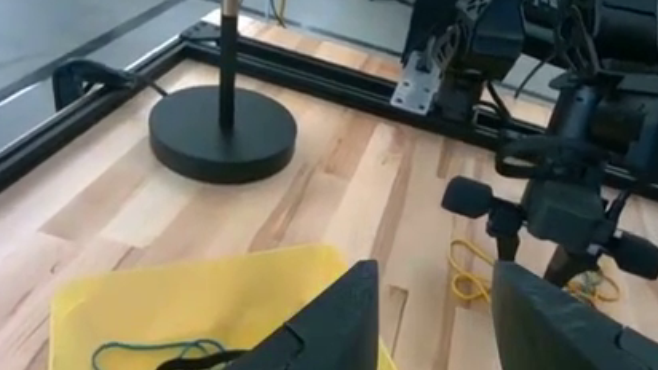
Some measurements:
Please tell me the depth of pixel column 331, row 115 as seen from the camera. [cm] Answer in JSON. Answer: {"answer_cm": 66}
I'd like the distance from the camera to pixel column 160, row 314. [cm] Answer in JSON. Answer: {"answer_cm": 38}
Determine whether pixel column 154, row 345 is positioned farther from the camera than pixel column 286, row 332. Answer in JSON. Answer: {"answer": true}
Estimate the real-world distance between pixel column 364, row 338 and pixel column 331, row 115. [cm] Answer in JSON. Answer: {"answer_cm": 59}
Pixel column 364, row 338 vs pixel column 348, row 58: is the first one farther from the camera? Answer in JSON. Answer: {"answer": false}
